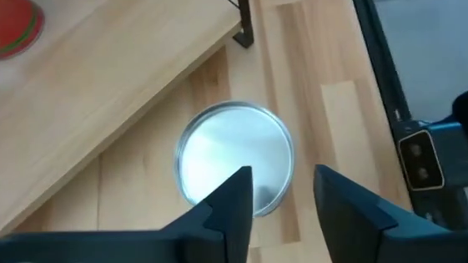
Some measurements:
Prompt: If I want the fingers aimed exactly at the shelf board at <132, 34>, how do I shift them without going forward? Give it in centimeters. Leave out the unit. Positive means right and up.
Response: [-12.5, +5.4]

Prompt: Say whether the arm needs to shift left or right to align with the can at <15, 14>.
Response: left

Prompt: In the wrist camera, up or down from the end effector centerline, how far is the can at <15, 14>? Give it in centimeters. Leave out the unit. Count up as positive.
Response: +7.0

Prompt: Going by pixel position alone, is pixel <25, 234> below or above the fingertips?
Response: below

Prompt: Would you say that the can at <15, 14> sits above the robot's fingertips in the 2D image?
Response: yes

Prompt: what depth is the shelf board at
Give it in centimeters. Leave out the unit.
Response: 24.3

